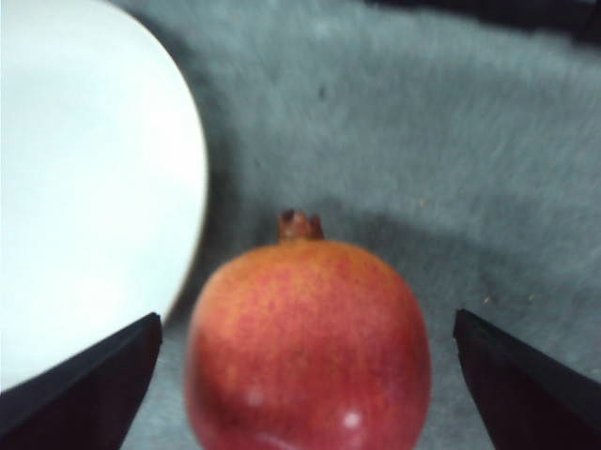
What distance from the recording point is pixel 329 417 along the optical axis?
9.9 centimetres

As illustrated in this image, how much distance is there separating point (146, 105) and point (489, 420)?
7.22 inches

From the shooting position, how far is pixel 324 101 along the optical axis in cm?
19.2

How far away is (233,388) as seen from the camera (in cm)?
10.3

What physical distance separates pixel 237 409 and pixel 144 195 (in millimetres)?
124

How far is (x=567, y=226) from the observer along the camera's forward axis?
16.6 cm

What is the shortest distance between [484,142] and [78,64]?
0.19m

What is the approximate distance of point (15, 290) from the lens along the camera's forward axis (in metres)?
0.20

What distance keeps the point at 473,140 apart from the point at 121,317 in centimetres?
16.8

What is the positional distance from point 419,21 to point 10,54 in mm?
204

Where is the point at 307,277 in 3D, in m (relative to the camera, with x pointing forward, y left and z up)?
(0.113, 0.000, -0.015)

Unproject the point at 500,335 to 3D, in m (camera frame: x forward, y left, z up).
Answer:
(0.107, -0.048, -0.028)

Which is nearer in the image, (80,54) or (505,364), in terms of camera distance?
(505,364)

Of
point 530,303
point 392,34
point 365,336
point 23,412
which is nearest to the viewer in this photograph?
point 23,412

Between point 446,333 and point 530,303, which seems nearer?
point 446,333

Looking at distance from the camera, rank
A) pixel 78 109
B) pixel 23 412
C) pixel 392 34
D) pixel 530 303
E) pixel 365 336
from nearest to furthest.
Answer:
pixel 23 412 < pixel 365 336 < pixel 530 303 < pixel 392 34 < pixel 78 109

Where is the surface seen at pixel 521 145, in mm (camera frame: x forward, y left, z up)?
(173, -86, 32)

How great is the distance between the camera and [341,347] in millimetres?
104

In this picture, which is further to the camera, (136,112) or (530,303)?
(136,112)

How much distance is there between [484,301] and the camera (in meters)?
0.17

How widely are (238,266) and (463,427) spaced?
0.11 metres

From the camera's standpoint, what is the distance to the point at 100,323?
7.42 inches

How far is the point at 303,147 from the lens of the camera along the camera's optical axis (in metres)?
0.19
